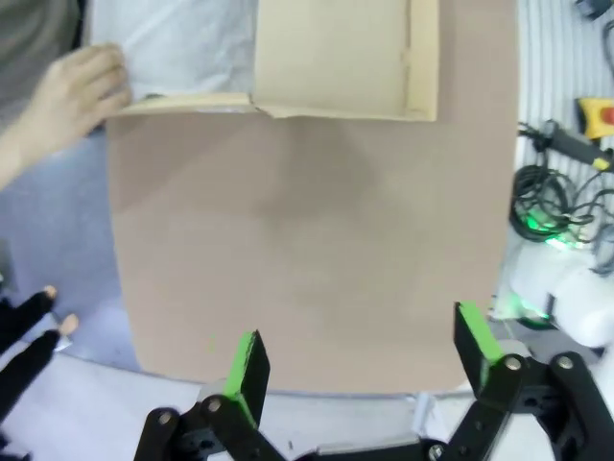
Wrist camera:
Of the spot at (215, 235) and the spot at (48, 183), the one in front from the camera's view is the spot at (215, 235).
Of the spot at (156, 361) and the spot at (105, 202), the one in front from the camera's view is the spot at (156, 361).
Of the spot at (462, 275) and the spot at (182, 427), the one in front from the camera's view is the spot at (182, 427).
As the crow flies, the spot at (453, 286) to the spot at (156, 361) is 51.8 centimeters.
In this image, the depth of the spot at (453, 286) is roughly 49.9 centimeters.
